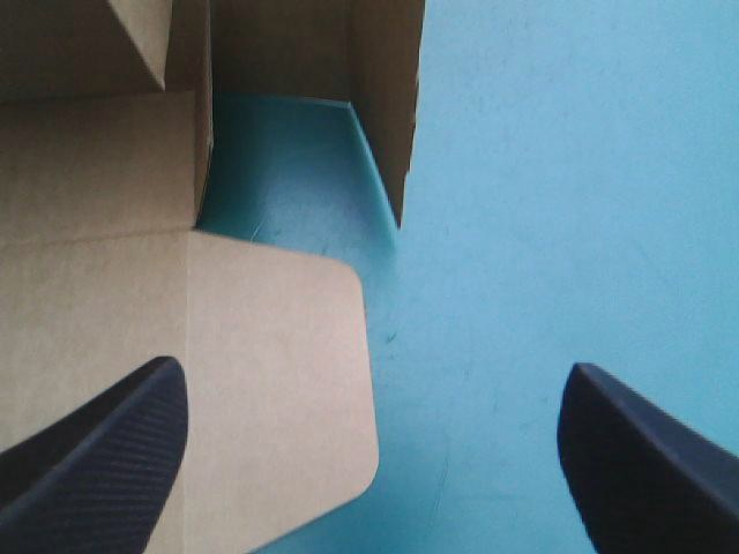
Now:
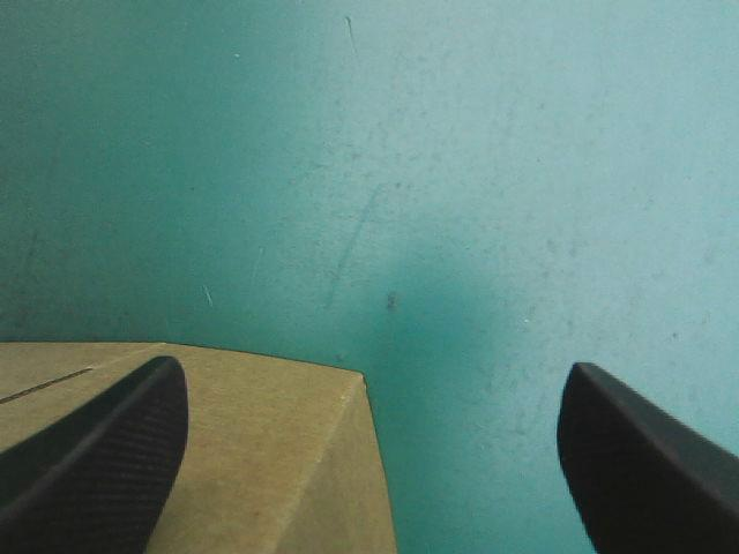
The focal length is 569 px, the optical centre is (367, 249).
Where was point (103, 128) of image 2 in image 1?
out of view
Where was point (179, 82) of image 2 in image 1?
out of view
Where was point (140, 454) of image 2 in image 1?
on the gripper
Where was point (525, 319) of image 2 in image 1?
[501, 69]
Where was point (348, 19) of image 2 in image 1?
out of view
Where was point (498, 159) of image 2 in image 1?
out of view
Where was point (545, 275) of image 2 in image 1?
[511, 43]
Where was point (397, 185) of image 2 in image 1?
out of view
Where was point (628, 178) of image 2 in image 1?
out of view
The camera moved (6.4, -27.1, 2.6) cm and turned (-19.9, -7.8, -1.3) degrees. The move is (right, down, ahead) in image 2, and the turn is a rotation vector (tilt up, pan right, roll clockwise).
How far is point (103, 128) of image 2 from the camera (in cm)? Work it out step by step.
Match in image 1: out of view, so can't triangulate
Depth by eye ≈ 30.3 cm
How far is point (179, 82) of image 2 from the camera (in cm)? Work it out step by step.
Match in image 1: out of view, so can't triangulate
Depth by eye ≈ 30.0 cm
